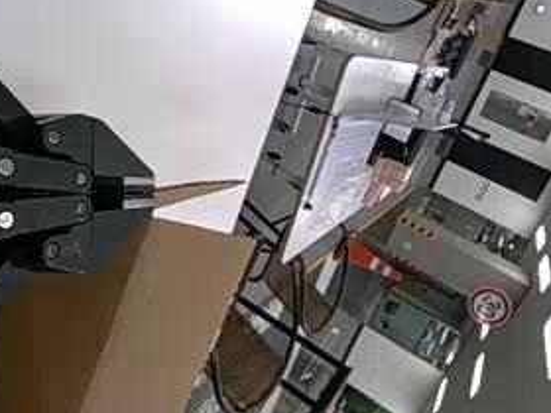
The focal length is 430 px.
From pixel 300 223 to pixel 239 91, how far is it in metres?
0.738

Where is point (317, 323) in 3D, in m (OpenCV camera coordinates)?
(0.214, 0.580, 2.116)

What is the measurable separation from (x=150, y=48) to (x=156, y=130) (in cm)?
7.6

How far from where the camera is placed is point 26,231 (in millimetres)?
121

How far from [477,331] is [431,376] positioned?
1391 millimetres

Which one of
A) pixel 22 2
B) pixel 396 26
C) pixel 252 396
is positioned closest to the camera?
pixel 22 2

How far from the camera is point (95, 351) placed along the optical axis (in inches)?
10.55

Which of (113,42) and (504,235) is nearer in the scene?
(113,42)

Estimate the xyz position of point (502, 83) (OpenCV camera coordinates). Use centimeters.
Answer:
(485.8, -263.7, 851.3)

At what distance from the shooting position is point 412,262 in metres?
8.153

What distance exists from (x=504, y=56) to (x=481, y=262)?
4.427 metres

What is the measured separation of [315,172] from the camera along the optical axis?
1076mm

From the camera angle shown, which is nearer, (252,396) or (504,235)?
(252,396)

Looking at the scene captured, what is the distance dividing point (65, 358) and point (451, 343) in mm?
9081

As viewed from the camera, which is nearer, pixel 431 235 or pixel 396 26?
pixel 396 26

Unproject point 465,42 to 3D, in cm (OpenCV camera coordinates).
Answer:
(216.4, -188.0, 457.4)

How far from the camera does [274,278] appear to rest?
6.910ft

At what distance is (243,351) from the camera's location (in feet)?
5.769

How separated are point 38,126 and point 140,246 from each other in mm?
146

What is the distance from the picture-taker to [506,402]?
5.082 metres

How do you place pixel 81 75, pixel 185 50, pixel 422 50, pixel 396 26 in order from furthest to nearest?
1. pixel 422 50
2. pixel 396 26
3. pixel 185 50
4. pixel 81 75

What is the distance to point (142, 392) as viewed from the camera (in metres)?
0.305

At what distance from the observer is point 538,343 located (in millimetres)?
5139
